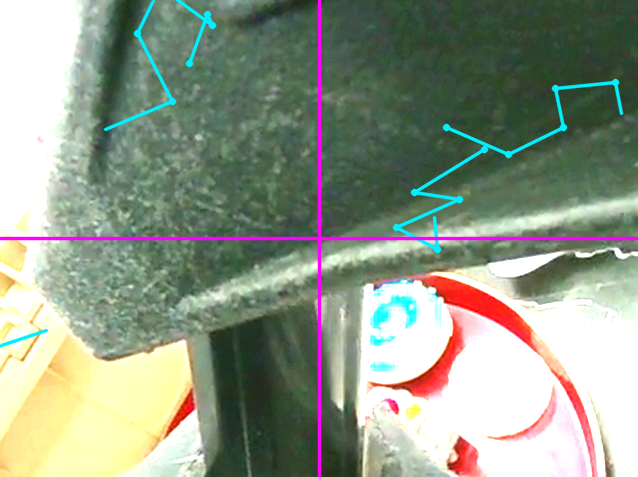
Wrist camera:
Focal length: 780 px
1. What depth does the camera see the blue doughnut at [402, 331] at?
47.5 cm
